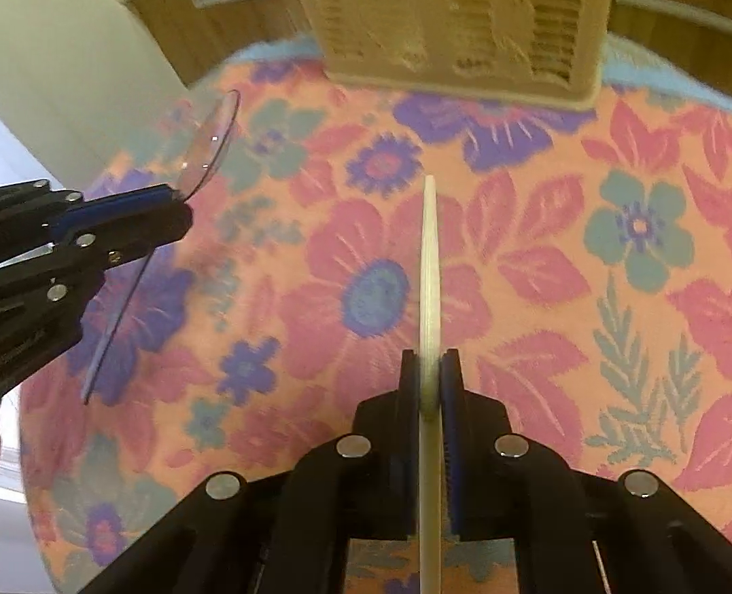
At what distance from the camera does the surface at <104, 157> appear (inches)? Answer: 21 inches.
Please tell me the depth of the surface at <428, 91> as seen from the camera. I need it in inches. Answer: 9 inches.
Tell me the distance from the viewpoint to the surface at <505, 1>. I need it in inches. Answer: 6 inches.
How far away from the viewer does the surface at <266, 24> sit (inches)? Answer: 17 inches.
I'd like to know which is nearer the camera: the surface at <340, 468> or the surface at <705, 301>. Answer: The surface at <340, 468>.
How far into the scene is the surface at <478, 417>, counting from the camera (inches)? Answer: 3 inches.
Measure how far the surface at <340, 468> and the surface at <266, 24> are from each other. I need it in inches. Answer: 21 inches.
Find the distance between the surface at <705, 301> and the surface at <104, 157>. I need it in inches. Answer: 28 inches.
